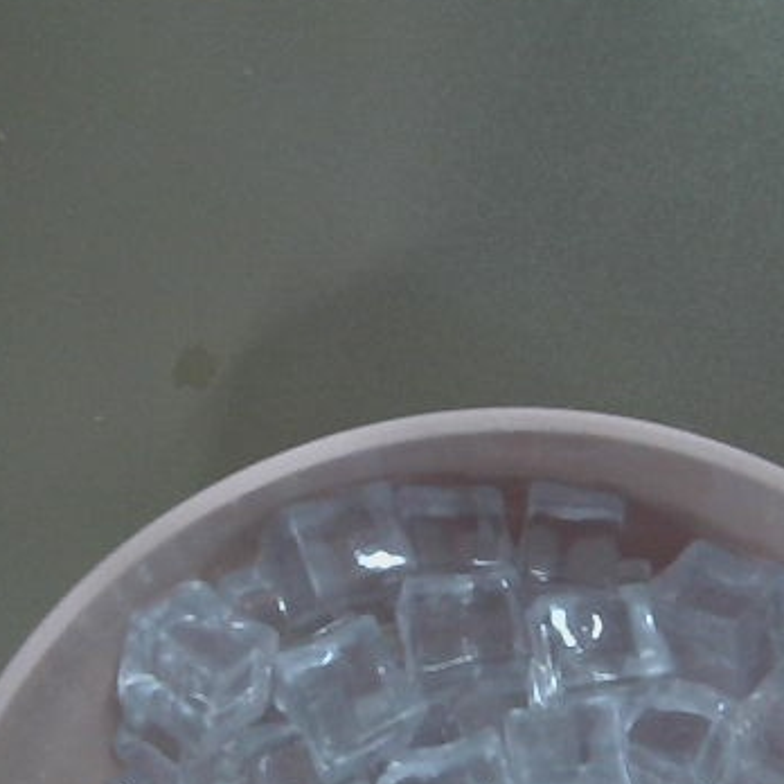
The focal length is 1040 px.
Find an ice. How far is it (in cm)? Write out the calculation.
Location: (724, 602)
Endpoints: (674, 563), (773, 661)
Span in the image = sqrt((773 - 674)^2 + (661 - 563)^2) = 139 px
Physical span ≈ 2.7 cm
Depth = focal length * physical span / span in the image = 1040 * 2.7 / 139 = 20.2 cm
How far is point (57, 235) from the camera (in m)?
0.257
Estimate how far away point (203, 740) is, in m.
0.210
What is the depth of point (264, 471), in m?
0.167
